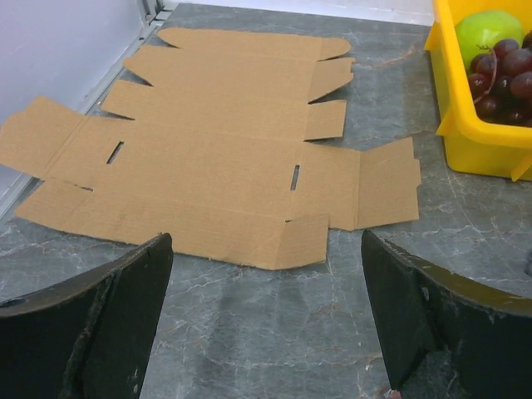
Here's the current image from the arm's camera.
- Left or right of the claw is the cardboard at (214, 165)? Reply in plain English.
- In the photo, the cardboard at (214, 165) is found to the left of the gripper.
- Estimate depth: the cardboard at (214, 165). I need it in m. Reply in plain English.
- The depth of the cardboard at (214, 165) is 0.303 meters.
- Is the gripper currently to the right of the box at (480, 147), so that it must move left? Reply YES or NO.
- NO
